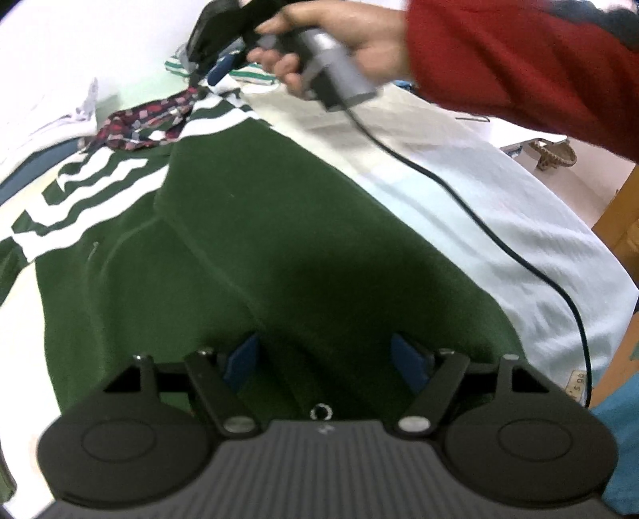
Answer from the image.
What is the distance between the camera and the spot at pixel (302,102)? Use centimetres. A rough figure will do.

The depth is 36 centimetres.

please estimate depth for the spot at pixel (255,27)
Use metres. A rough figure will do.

That's 0.20 metres.

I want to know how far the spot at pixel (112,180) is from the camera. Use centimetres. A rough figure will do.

The depth is 25 centimetres.

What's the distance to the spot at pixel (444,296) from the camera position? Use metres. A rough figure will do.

I'd estimate 0.16 metres.

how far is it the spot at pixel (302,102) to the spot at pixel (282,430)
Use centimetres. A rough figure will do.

roughly 40 centimetres

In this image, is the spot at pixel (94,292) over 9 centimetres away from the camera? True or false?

True.

